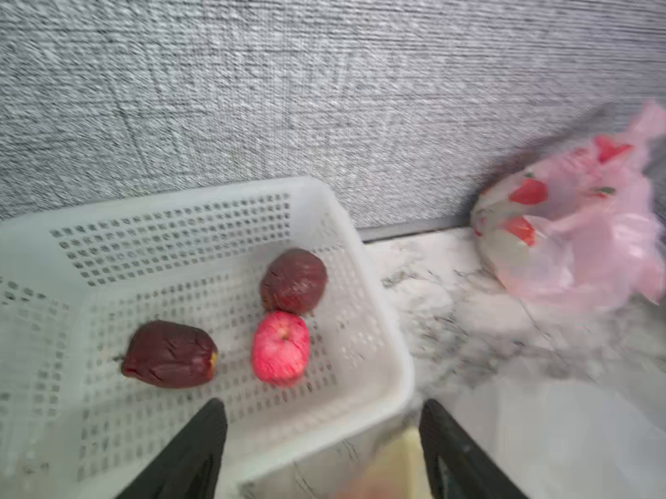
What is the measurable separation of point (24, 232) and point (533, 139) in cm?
66.7

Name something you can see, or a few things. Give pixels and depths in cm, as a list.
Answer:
- white basket (385, 327): 25.9 cm
- pink-red apple (281, 348): 26.1 cm

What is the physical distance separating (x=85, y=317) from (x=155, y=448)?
0.162 m

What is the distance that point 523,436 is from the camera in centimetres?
32.4

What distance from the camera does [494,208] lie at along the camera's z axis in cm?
45.6

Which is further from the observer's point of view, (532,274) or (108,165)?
(532,274)

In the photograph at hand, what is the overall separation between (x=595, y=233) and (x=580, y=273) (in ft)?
0.165

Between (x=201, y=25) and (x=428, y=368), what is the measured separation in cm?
39.7

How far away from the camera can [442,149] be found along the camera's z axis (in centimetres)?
42.2

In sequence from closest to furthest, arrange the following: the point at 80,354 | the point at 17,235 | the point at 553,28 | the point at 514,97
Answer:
the point at 17,235 < the point at 80,354 < the point at 553,28 < the point at 514,97

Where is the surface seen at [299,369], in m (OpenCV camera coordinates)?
(-0.032, 0.108, 0.266)

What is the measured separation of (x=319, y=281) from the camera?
31.7 centimetres

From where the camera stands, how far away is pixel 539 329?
404mm

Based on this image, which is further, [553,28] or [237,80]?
[553,28]

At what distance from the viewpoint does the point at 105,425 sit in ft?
0.834

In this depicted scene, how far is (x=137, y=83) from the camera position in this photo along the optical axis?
0.236 meters

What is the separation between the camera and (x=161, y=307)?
325 millimetres

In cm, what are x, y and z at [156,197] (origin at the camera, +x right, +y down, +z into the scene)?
(-18.9, -5.2, 28.9)
